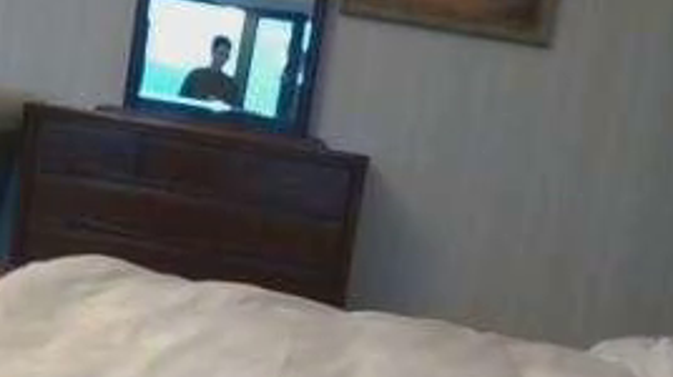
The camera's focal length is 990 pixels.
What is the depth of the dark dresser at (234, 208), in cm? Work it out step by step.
Real span ≈ 113.3 cm
Edge pixels: (21, 181), (355, 224)
Span in the image = √((355 − 21)² + (224 − 181)²) = 337 px
Depth = focal length × real span ÷ span in the image = 990 × 113.3 ÷ 337 = 332.8 cm
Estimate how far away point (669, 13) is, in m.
3.737
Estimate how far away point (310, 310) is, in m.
1.726
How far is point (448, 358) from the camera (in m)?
1.551
